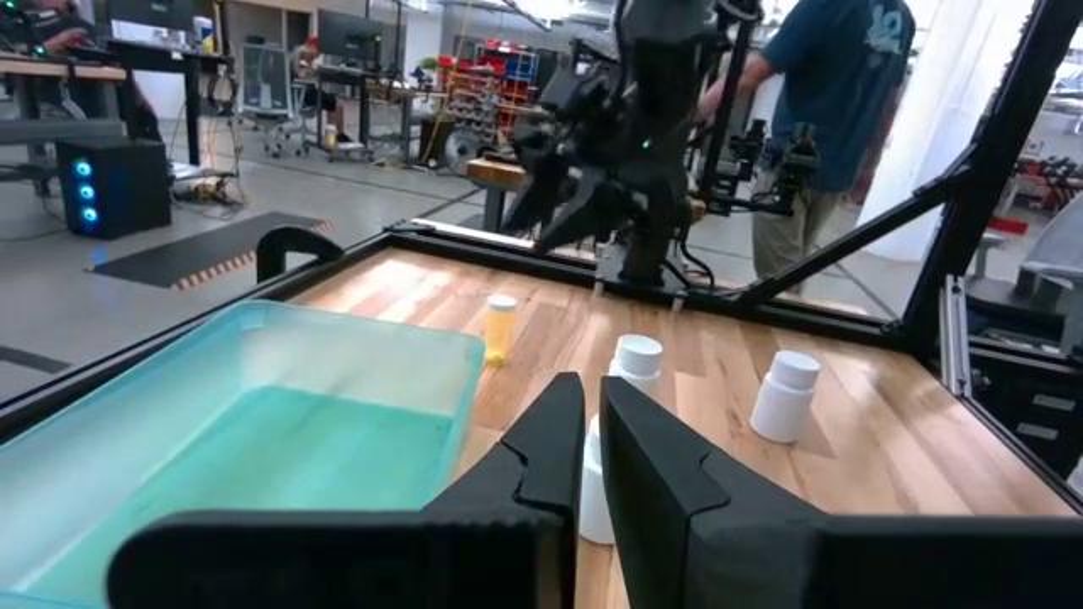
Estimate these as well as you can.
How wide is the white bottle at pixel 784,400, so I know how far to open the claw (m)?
0.040 m
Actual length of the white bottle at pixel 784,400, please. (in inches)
3.1 in
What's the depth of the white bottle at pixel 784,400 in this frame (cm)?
45.5 cm
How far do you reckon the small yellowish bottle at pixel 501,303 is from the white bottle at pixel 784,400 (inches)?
10.4 in
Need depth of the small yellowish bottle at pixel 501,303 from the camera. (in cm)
52.9 cm
